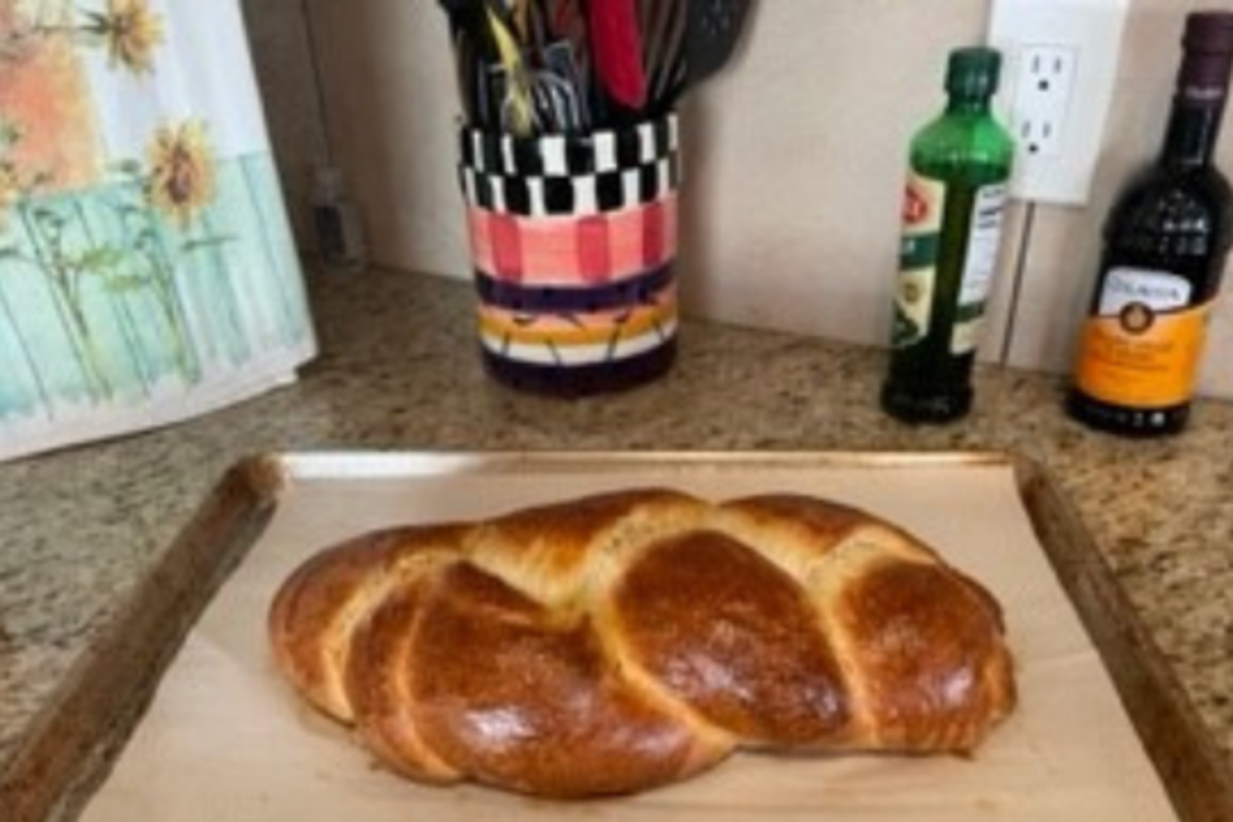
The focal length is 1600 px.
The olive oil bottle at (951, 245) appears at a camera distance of 85.2 centimetres.
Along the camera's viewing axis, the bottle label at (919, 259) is 86.3 centimetres out.
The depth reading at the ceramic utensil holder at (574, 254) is 88.3 centimetres.
